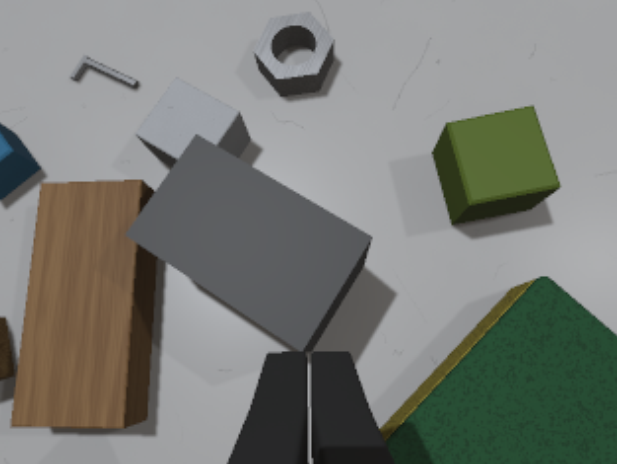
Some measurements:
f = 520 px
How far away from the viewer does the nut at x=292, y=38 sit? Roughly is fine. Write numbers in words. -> Two hundred ninety-three millimetres.
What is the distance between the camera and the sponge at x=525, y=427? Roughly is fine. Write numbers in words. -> Two hundred thirteen millimetres.
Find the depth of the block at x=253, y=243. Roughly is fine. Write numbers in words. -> Two hundred four millimetres.
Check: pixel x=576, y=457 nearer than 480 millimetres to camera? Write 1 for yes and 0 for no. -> 1
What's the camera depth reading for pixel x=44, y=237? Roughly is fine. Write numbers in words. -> Two hundred fifty-one millimetres.
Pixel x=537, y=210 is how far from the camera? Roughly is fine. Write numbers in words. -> Two hundred seventy-two millimetres.
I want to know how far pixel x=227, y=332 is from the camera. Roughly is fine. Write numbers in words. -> Two hundred sixty-six millimetres.
